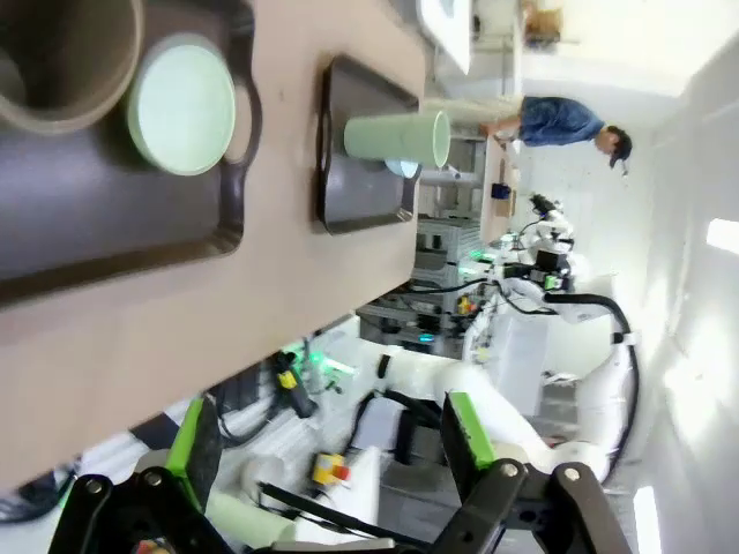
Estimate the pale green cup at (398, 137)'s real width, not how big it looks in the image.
0.076m
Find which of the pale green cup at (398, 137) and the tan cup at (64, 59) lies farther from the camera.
the pale green cup
